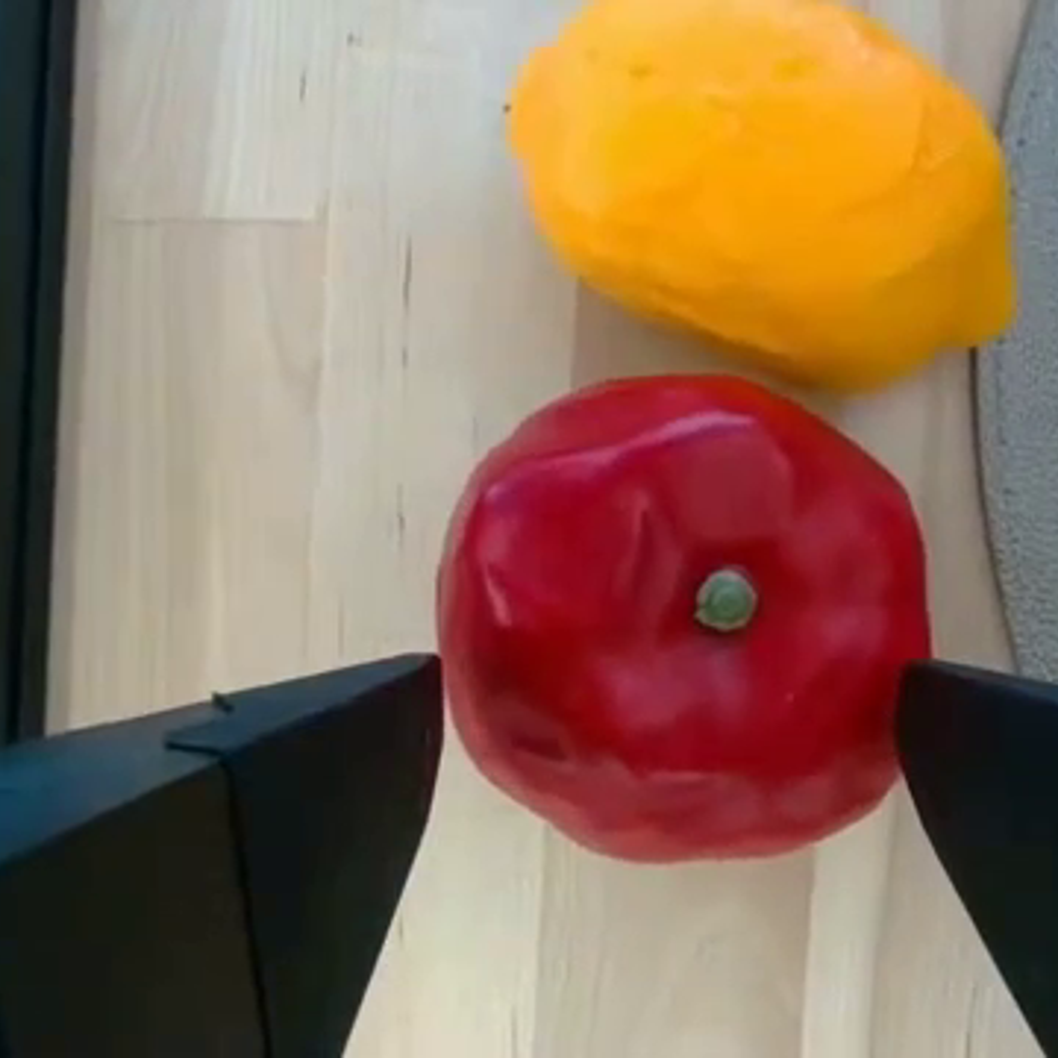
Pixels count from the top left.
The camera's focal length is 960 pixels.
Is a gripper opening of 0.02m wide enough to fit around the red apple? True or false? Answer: False.
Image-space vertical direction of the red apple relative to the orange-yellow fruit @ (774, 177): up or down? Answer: down
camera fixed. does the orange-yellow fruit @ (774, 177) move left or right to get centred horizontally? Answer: left
